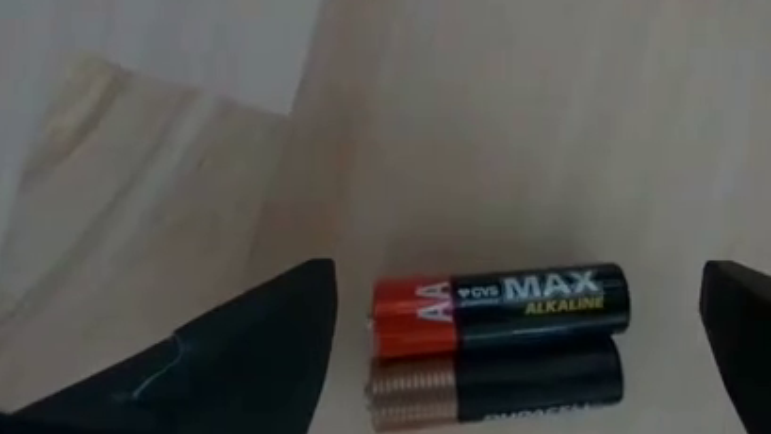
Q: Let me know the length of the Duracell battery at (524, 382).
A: About 1.9 inches.
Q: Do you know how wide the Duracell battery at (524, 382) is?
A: Something like 0.5 inches.
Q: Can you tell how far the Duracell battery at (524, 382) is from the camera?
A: 4.5 inches from the camera.
